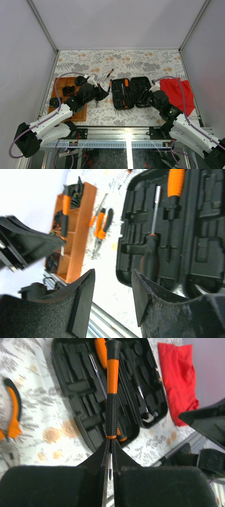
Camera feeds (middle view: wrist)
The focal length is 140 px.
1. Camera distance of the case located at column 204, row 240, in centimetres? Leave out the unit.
20.6
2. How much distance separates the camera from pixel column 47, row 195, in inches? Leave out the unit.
27.3
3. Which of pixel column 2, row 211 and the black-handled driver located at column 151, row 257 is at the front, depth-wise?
black-handled driver located at column 151, row 257
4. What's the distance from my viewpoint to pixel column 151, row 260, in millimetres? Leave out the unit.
254
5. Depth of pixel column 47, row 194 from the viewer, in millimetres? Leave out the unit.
693
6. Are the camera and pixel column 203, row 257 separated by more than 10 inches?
Nope.
